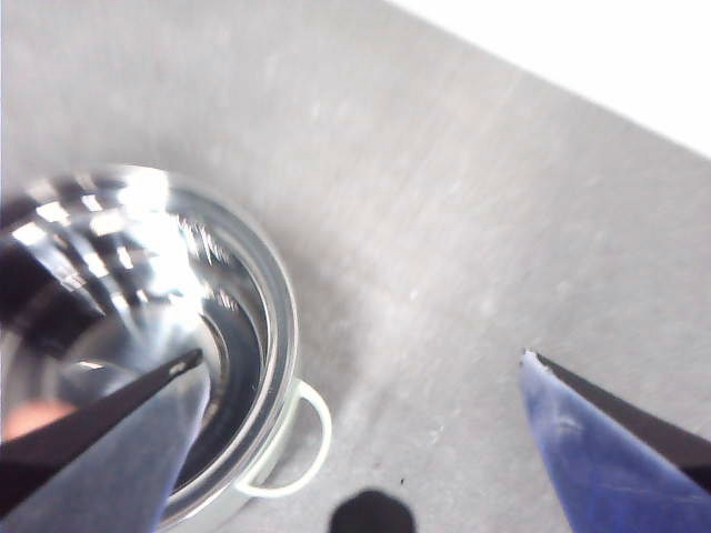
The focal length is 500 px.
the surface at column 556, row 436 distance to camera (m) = 0.108
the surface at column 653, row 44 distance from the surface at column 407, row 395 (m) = 0.475
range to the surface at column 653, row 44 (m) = 0.560
